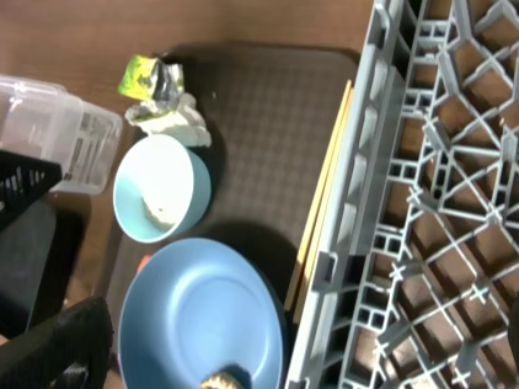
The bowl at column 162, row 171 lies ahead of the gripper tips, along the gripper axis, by 36.2 centimetres.
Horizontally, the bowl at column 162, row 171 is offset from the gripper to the left.
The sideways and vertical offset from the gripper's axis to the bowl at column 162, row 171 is 18.1 centimetres to the left and 11.3 centimetres down.
